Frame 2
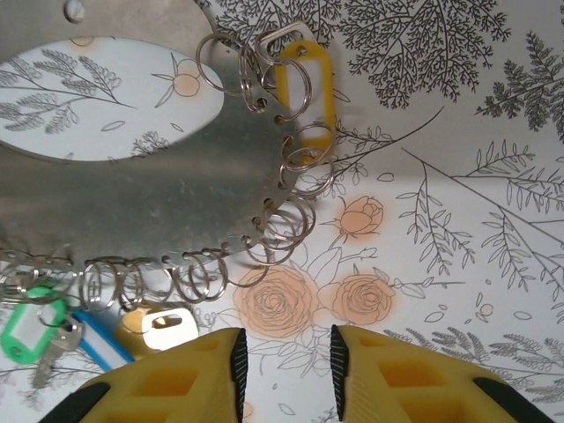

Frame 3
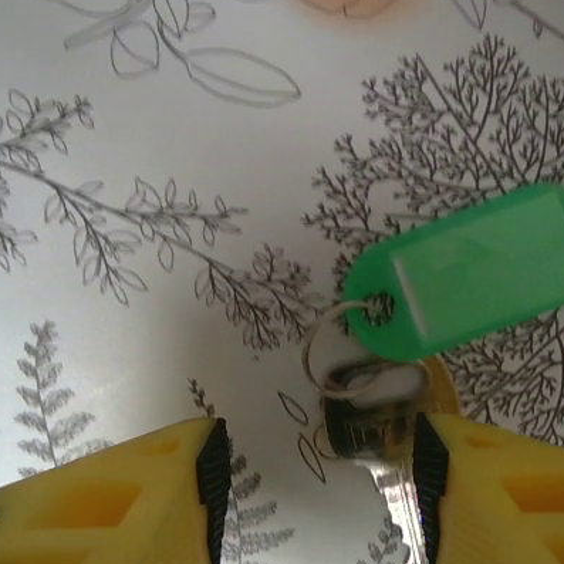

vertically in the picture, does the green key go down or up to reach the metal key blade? down
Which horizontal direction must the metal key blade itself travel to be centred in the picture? left
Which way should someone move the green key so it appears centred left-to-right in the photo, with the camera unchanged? left
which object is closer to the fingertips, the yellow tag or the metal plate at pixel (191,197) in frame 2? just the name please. metal plate
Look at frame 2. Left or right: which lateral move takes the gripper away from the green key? right
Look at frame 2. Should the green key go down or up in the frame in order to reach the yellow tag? up
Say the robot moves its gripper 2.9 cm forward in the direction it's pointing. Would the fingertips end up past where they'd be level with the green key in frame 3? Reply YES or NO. YES.
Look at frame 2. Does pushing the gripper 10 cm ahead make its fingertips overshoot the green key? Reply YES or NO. YES.
